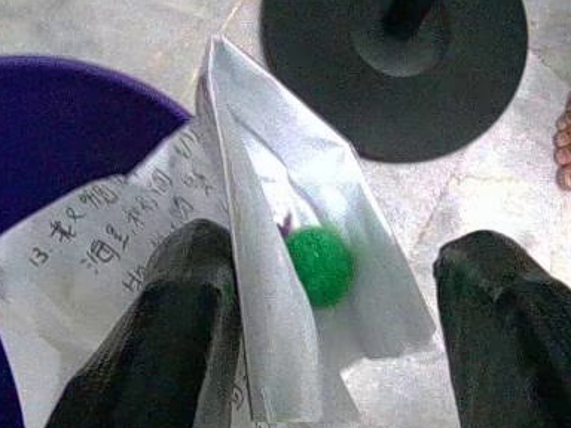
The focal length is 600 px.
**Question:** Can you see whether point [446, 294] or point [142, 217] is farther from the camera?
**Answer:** It's point [142, 217].

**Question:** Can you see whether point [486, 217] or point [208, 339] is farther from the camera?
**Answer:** It's point [486, 217].

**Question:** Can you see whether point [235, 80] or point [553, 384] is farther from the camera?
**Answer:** It's point [235, 80].

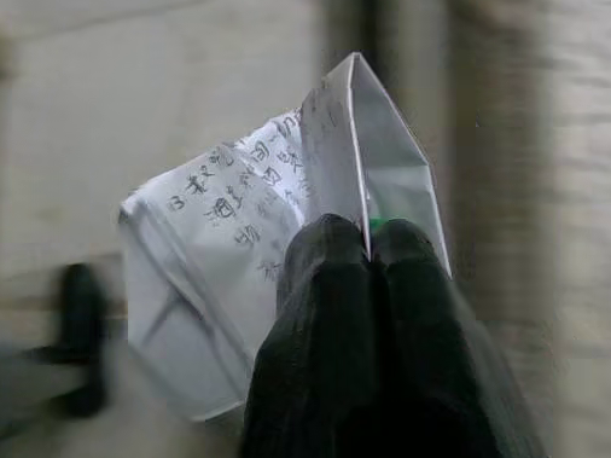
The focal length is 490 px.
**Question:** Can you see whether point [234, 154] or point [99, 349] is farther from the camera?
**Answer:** It's point [99, 349].

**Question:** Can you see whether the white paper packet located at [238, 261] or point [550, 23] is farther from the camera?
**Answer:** It's point [550, 23].

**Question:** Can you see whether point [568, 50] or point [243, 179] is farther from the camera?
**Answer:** It's point [568, 50].

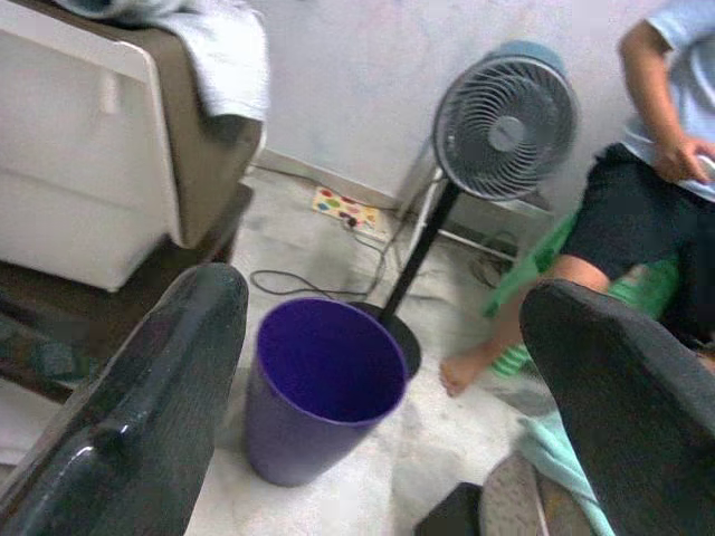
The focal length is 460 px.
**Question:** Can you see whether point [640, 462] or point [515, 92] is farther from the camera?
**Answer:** It's point [515, 92].

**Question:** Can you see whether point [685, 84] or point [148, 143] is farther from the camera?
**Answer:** It's point [685, 84].

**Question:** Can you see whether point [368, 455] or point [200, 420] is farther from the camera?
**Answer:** It's point [368, 455].

